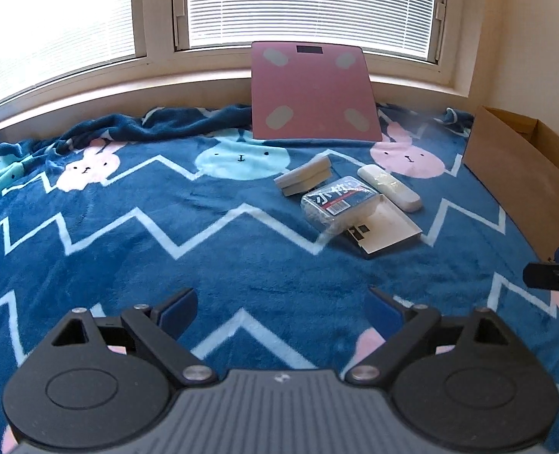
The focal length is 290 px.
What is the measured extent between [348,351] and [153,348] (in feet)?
0.630

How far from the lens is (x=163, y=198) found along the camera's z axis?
376 millimetres

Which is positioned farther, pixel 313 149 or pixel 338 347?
pixel 313 149

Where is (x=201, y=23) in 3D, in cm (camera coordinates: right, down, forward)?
(-18.5, -47.9, 53.1)

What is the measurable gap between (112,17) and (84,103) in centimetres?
23.7

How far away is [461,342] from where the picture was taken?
6.6 centimetres

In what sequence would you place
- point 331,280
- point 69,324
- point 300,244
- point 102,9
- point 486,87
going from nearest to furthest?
point 69,324
point 331,280
point 300,244
point 102,9
point 486,87

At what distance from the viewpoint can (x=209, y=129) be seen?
1.749ft

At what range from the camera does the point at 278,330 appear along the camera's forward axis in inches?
9.39

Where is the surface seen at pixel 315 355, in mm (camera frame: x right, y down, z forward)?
(30, 107, 219)

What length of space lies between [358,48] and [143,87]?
0.495 metres

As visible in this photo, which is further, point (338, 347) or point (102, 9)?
point (102, 9)

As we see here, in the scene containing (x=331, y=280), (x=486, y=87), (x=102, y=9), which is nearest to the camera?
(x=331, y=280)

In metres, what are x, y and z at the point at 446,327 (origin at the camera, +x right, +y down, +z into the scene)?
(0.058, 0.035, 0.082)

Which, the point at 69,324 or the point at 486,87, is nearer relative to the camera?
the point at 69,324

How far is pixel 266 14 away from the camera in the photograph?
1.760 feet

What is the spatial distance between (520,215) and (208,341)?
18.57 inches

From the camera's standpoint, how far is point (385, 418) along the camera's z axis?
45mm

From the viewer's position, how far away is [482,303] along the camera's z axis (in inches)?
9.79

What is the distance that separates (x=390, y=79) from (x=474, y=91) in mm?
259

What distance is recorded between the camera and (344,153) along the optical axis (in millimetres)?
479

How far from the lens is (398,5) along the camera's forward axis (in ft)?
1.711

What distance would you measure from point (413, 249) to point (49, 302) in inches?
16.80
